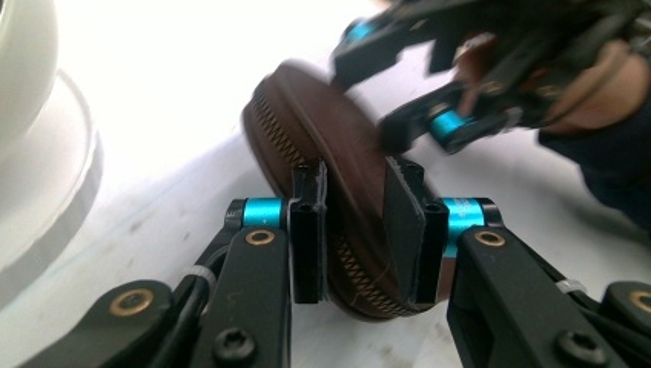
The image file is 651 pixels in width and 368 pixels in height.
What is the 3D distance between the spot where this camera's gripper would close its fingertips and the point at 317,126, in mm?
36

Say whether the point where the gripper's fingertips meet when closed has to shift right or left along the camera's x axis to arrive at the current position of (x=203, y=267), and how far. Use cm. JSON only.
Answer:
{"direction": "left", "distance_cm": 3.6}

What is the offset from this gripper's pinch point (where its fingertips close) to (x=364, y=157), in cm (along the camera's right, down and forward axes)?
(0.7, -1.9, 2.7)

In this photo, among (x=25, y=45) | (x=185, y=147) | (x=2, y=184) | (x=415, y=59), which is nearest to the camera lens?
(x=25, y=45)

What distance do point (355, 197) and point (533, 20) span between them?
140 mm

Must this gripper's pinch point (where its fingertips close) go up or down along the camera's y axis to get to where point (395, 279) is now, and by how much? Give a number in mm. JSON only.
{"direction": "down", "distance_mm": 22}

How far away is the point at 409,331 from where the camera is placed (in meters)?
0.142

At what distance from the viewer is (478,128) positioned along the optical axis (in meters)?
0.144

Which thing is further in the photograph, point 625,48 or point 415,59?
point 415,59

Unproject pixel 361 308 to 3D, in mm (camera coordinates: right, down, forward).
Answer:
(11, 40, 107)

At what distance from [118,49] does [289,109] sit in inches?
5.21

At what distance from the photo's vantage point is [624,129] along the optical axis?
201 millimetres

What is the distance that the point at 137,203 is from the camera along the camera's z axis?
135 millimetres

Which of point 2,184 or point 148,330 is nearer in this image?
point 148,330

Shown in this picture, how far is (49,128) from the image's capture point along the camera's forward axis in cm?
12.8

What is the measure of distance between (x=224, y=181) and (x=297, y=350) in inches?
3.22

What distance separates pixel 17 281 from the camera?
0.101 m

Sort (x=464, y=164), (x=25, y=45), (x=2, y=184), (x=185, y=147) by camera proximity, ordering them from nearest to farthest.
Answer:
(x=25, y=45), (x=2, y=184), (x=185, y=147), (x=464, y=164)

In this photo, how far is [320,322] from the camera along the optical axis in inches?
5.15

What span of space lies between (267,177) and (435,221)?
0.069m

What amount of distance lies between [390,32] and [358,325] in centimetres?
14.0

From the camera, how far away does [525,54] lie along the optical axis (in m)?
0.160

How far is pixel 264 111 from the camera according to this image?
13.7 centimetres

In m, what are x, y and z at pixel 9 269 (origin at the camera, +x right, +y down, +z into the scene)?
(-0.093, 0.025, 0.097)

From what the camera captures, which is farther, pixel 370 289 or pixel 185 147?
pixel 185 147

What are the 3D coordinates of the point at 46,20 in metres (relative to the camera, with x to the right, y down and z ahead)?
(-0.071, -0.042, 0.085)

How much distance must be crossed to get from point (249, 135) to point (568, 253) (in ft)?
0.752
